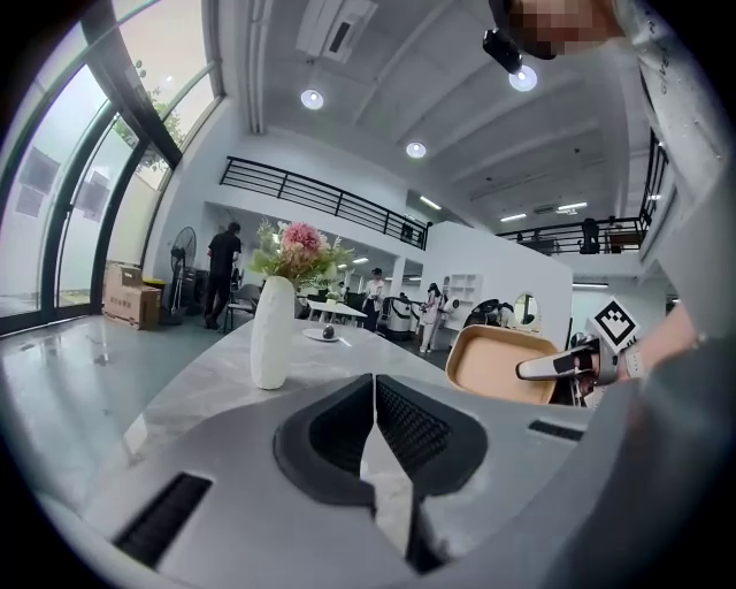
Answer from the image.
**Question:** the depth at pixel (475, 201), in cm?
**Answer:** 644

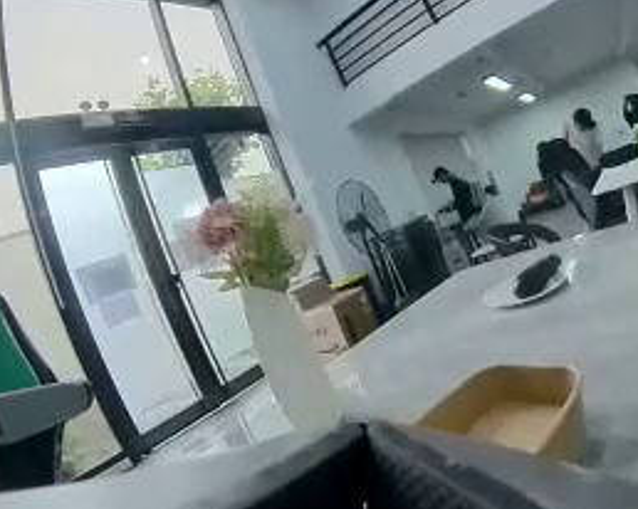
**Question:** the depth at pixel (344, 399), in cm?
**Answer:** 51

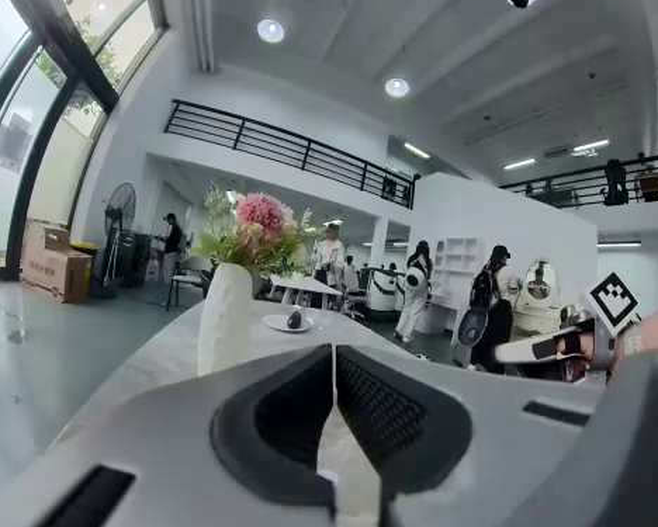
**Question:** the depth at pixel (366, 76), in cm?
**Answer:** 431

